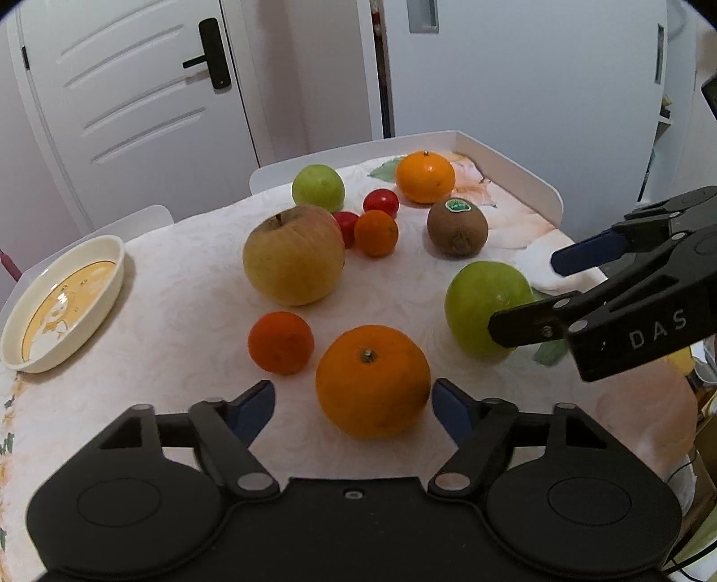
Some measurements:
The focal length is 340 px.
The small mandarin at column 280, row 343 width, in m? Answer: 0.04
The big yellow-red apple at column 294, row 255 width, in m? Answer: 0.07
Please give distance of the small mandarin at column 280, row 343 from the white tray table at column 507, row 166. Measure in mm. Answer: 296
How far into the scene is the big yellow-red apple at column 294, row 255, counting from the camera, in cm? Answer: 20
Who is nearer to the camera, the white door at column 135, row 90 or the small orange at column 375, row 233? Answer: small orange
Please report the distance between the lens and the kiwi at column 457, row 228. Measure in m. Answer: 0.24
